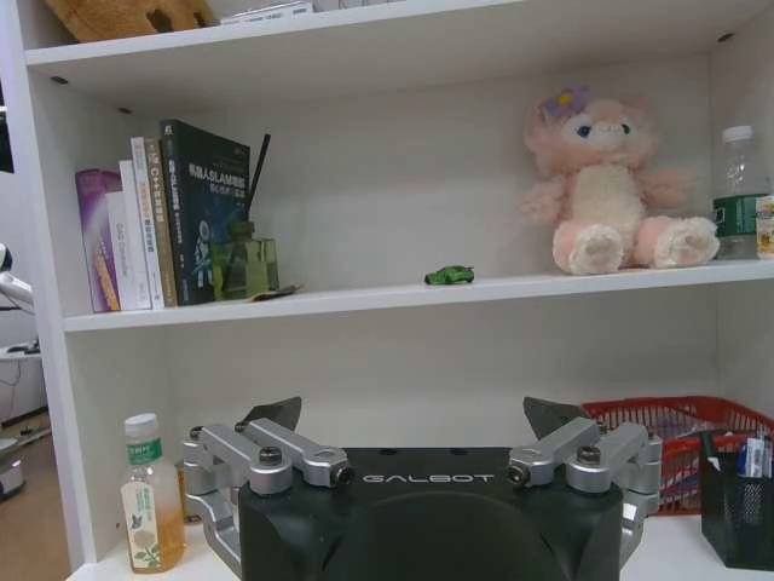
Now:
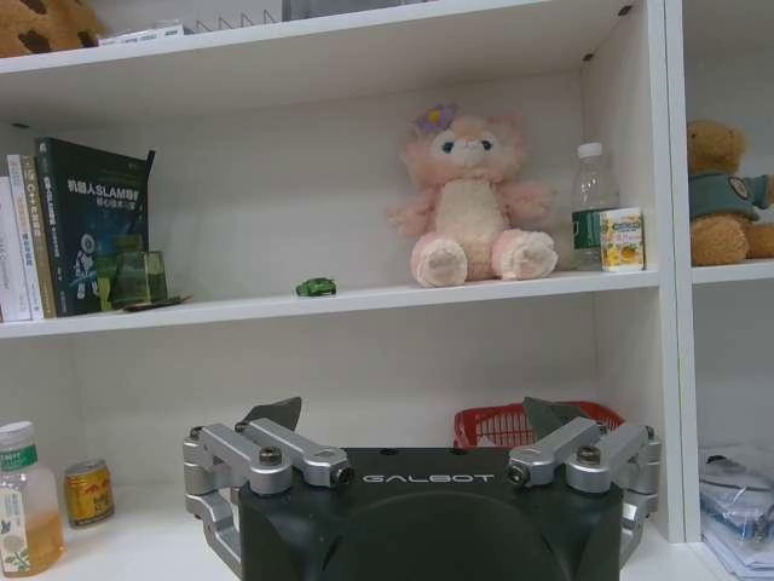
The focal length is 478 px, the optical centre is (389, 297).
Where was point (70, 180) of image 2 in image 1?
[191, 165]
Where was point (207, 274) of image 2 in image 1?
[310, 264]
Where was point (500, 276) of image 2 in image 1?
[647, 264]
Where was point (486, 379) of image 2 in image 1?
[601, 373]
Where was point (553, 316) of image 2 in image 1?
[672, 308]
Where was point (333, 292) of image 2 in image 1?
[469, 280]
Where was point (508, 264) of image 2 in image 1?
[666, 251]
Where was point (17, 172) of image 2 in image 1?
[141, 155]
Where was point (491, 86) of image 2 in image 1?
[613, 70]
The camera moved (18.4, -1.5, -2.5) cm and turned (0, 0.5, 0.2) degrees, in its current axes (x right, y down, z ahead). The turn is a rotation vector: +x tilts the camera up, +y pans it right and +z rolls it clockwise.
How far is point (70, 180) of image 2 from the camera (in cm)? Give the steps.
Same point in image 1: (191, 165)
Lens distortion: small
Corrected for the turn = (191, 165) rotated by (0, -0.5, -0.2) degrees = (186, 165)
Disparity in x = 186 - 70 = 116 px
Pixels from centre = 186 - 389 = -203 px
Depth = (focal length * move right - pixels from centre * move ahead) / disparity = (478 * 18.4 - (-203) * (-2.5)) / 116 = (8795.2 - 507.5) / 116 = 8287.7 / 116 = 71.4 cm
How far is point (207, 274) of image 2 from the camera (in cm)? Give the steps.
Same point in image 1: (310, 264)
Lens distortion: small
Corrected for the turn = (310, 264) rotated by (0, -0.5, -0.2) degrees = (306, 264)
Disparity in x = 306 - 207 = 99 px
Pixels from centre = 306 - 389 = -83 px
Depth = (focal length * move right - pixels from centre * move ahead) / disparity = (478 * 18.4 - (-83) * (-2.5)) / 99 = (8795.2 - 207.5) / 99 = 8587.7 / 99 = 86.7 cm
